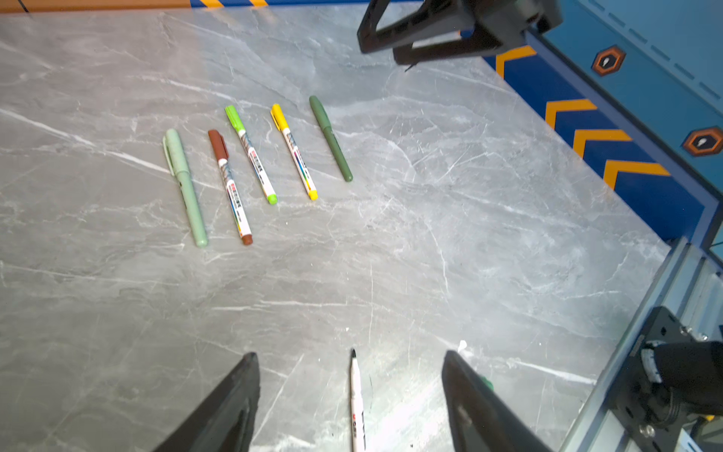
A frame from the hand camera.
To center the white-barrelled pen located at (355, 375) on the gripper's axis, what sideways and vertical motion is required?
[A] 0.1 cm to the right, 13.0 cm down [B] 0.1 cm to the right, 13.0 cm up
A

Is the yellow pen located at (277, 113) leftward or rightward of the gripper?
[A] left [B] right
A

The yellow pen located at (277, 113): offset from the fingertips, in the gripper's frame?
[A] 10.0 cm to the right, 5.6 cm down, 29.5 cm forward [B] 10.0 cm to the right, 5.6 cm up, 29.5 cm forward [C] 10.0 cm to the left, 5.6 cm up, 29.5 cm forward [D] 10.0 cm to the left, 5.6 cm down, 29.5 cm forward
C

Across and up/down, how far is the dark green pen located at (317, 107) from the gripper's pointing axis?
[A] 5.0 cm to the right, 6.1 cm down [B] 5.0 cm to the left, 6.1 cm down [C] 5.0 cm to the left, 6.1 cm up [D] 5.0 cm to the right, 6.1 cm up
C

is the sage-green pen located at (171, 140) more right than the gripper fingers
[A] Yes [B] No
B

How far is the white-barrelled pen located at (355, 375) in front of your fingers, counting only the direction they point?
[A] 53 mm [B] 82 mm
B

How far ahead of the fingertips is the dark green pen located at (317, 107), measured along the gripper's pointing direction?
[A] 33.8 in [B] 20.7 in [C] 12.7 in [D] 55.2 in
C

